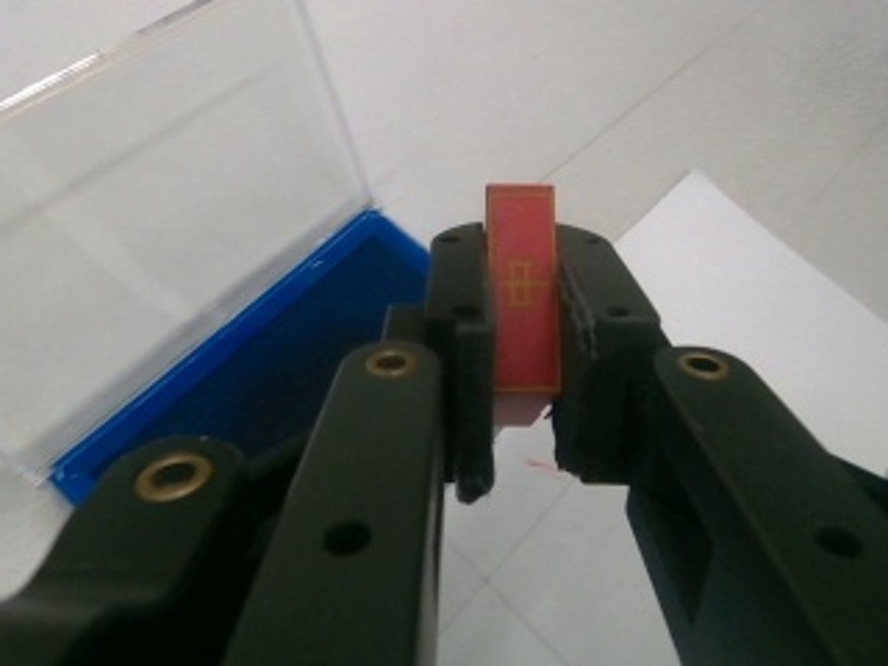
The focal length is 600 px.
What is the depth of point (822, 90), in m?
0.313
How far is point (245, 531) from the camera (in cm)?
6.5
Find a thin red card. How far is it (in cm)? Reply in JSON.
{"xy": [523, 287], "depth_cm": 10.4}
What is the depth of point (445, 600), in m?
0.182
